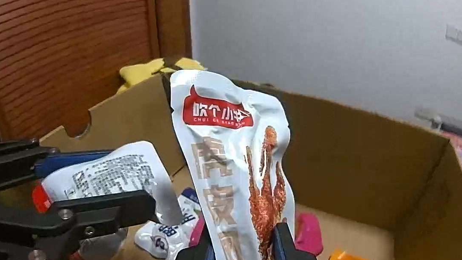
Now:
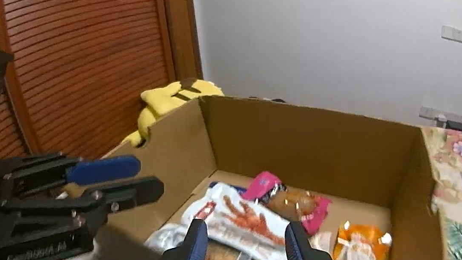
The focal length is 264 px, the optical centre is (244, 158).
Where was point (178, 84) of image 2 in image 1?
[161, 61]
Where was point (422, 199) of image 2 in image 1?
[450, 238]
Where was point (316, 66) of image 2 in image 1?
[310, 55]
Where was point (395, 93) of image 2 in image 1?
[390, 90]
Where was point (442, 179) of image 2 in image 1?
hidden
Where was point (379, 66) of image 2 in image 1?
[377, 61]
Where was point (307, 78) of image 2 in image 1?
[301, 66]
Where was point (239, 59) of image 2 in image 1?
[231, 41]
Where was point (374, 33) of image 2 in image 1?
[375, 27]
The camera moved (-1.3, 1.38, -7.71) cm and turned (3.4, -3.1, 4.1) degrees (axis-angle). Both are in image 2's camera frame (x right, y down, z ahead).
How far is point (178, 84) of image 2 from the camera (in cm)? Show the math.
Match in image 1: (161, 61)
Lens distortion: too large to triangulate
Depth by eye ≈ 105.5 cm
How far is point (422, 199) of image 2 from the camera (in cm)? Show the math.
Match in image 1: (450, 238)
Lens distortion: too large to triangulate
Depth by eye ≈ 19.4 cm
